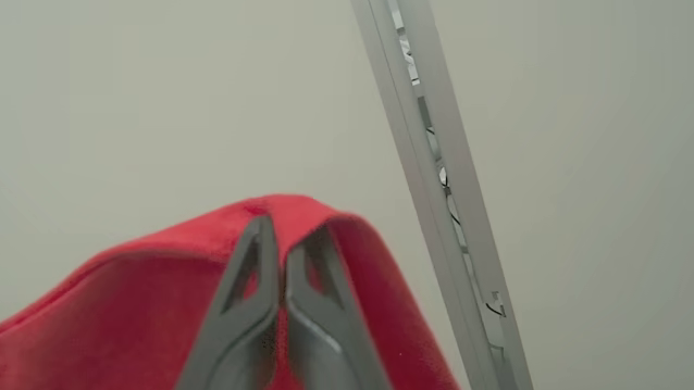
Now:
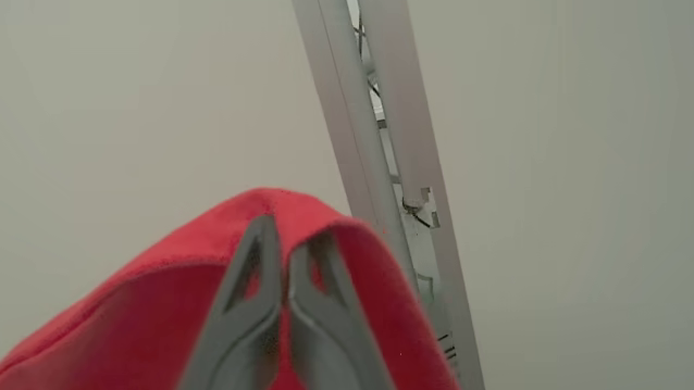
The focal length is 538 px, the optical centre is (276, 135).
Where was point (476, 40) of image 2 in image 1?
[517, 179]
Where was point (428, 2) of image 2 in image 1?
[485, 155]
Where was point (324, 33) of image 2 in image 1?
[419, 171]
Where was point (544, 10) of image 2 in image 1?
[558, 163]
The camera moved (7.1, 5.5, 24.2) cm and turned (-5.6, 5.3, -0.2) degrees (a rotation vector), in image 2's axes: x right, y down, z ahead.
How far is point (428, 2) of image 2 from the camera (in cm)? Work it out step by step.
Same point in image 1: (485, 155)
Lens distortion: small
With the camera's turn undone = (485, 155) rotated by (5.6, -5.3, 0.2) degrees = (430, 103)
Shift in y = 103 − 2 = 101 px
Pixels from centre = 103 − 135 = -32 px
Depth = (focal length × move down − pixels from centre × move ahead) / shift = (538 × 5.5 − (-32) × 24.2) / 101 = (2959 − (-774.4)) / 101 = 3733.4 / 101 = 37.0 cm
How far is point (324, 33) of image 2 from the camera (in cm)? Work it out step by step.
Same point in image 1: (419, 171)
Lens distortion: small
With the camera's turn undone = (419, 171) rotated by (5.6, -5.3, 0.2) degrees = (367, 119)
Shift in y = 119 − 33 = 86 px
Pixels from centre = 119 − 135 = -16 px
Depth = (focal length × move down − pixels from centre × move ahead) / shift = (538 × 5.5 − (-16) × 24.2) / 86 = (2959 − (-387.2)) / 86 = 3346.2 / 86 = 38.9 cm
